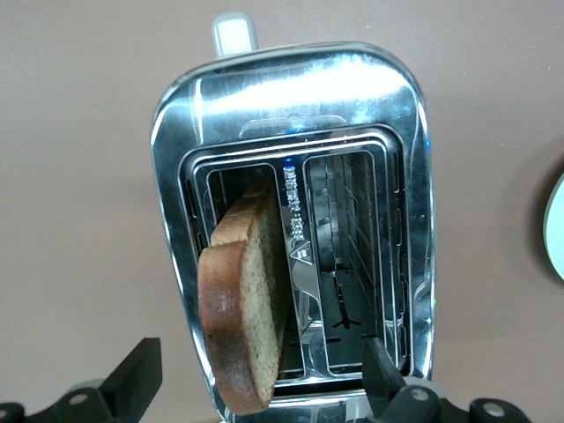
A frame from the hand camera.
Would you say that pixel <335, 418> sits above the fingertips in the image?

No.

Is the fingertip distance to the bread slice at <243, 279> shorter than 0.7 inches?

no

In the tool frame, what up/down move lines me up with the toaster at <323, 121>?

It's 10.8 centimeters up.

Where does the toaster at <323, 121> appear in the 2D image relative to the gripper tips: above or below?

In the 2D image, the toaster at <323, 121> is above the gripper tips.

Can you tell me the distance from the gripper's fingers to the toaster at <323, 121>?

About 11.3 centimeters straight-line.

